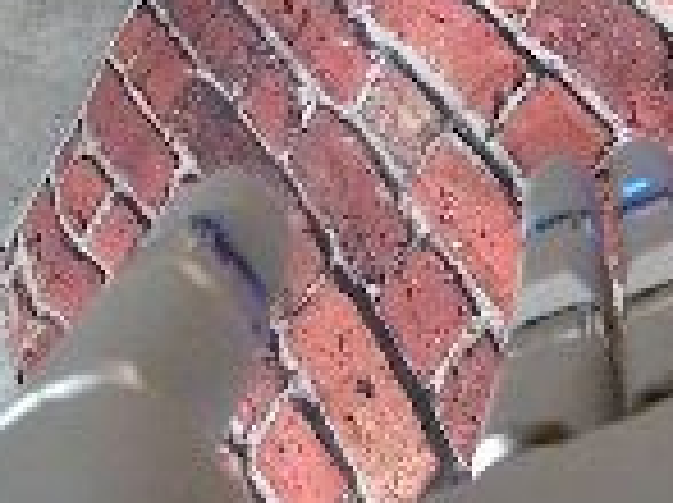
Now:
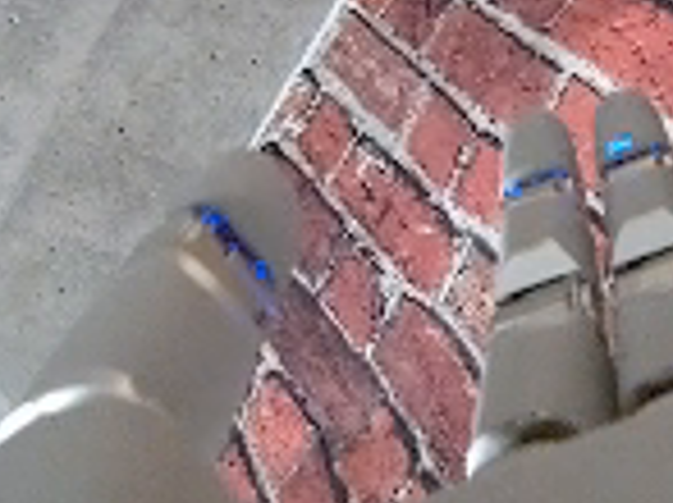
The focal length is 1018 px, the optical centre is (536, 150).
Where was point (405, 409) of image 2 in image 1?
[318, 211]
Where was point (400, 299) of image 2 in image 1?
[316, 108]
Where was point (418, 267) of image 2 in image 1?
[335, 78]
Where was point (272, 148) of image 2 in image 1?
out of view
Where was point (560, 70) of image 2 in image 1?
out of view
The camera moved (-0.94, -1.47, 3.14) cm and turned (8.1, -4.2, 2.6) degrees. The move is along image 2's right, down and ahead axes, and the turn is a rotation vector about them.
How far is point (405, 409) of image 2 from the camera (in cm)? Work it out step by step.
In image 1: (318, 211)
Lens distortion: small, but non-square pixels can throw off triangulation
Depth ≈ 76.5 cm
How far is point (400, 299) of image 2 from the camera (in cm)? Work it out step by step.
In image 1: (316, 108)
Lens distortion: small, but non-square pixels can throw off triangulation
Depth ≈ 81.3 cm
